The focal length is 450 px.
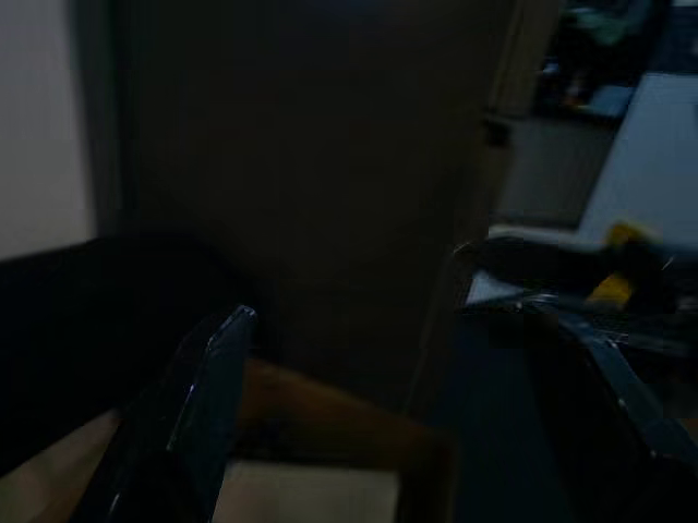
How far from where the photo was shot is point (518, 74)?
1.810ft

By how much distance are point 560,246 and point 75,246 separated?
469 mm

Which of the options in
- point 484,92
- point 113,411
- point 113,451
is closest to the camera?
point 113,451

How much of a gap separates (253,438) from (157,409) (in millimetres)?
522

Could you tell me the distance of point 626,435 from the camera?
0.067 m

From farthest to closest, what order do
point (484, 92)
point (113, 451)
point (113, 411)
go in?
point (484, 92), point (113, 411), point (113, 451)

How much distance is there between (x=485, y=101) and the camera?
0.564 meters

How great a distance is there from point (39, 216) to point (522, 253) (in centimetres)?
47.5

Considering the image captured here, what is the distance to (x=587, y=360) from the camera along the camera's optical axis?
7.9 centimetres

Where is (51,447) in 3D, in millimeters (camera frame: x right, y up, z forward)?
(-281, -180, 405)

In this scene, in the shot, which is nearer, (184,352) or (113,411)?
(184,352)

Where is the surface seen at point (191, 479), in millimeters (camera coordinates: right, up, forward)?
(-25, -35, 68)

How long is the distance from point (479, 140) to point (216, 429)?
57.1 centimetres

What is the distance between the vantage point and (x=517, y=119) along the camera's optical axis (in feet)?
1.904

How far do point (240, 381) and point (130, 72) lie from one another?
531 mm

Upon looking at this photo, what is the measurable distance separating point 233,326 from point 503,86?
561mm

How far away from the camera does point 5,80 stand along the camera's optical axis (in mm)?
401

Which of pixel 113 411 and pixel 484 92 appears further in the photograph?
pixel 484 92

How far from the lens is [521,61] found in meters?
0.545

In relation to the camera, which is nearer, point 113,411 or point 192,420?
point 192,420

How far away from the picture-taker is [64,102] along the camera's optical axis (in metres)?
0.418

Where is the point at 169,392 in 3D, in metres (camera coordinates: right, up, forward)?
(-0.030, -0.023, 0.072)

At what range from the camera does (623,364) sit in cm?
7.6
